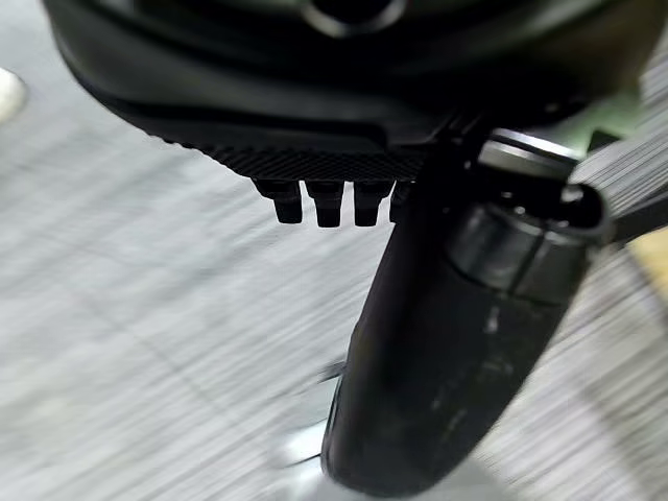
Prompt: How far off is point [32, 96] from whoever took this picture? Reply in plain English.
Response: The distance between the lens and point [32, 96] is 77.3 centimeters.

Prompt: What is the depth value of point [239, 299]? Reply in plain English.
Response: Point [239, 299] is at a depth of 63.6 centimeters.

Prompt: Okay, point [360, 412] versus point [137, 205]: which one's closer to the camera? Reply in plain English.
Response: The nearer to the camera, of point [360, 412] and point [137, 205], is point [360, 412].

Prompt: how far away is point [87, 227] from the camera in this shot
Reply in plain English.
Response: In this image, the depth of point [87, 227] is roughly 68.4 centimeters.

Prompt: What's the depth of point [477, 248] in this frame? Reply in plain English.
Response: Point [477, 248] appears at a camera distance of 4.2 centimeters.

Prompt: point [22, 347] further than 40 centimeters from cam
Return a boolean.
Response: true

